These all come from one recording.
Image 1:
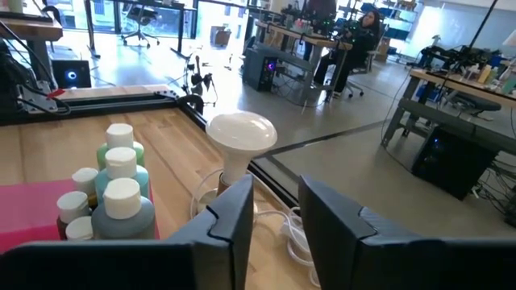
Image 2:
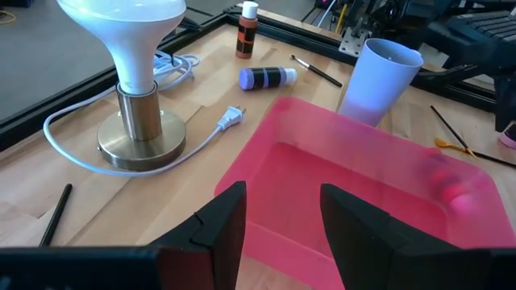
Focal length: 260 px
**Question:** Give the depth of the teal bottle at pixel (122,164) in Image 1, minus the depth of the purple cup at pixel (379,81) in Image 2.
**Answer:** -9.6 centimeters.

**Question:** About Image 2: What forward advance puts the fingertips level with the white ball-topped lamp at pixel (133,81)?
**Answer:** 15.7 centimeters.

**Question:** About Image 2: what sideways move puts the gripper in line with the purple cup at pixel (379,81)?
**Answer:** 14.2 centimeters right.

